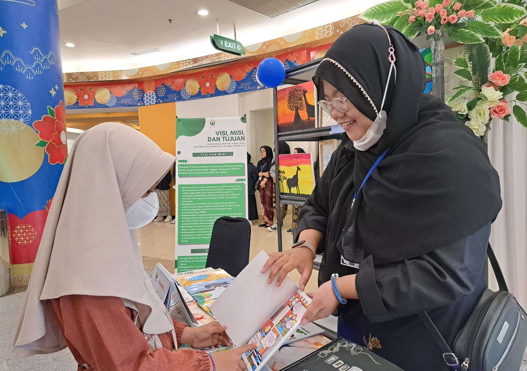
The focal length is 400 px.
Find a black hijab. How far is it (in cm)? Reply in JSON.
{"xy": [416, 158], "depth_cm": 88.6}
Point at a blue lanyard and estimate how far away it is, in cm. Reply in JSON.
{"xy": [371, 171], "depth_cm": 99.1}
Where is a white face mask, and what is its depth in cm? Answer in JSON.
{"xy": [372, 133], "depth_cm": 96.8}
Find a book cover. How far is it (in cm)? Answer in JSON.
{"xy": [343, 359], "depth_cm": 84.8}
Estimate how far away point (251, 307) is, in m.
0.950
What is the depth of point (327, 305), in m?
0.913
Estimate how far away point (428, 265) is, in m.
0.836
